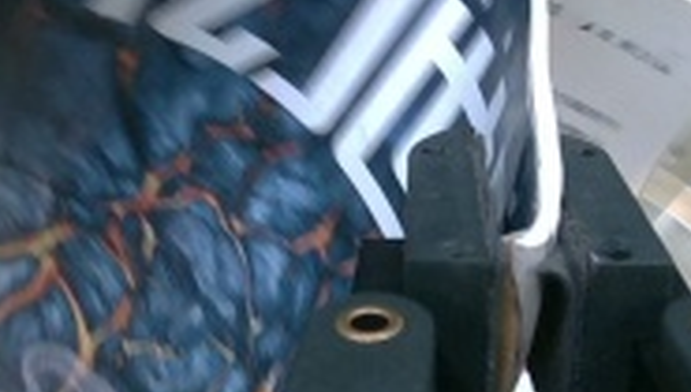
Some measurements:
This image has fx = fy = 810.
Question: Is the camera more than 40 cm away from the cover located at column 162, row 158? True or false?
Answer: false

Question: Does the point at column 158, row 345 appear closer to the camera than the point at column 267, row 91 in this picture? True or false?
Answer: false

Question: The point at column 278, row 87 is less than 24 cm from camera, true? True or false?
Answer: true

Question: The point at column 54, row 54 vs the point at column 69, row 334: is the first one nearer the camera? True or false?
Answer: true

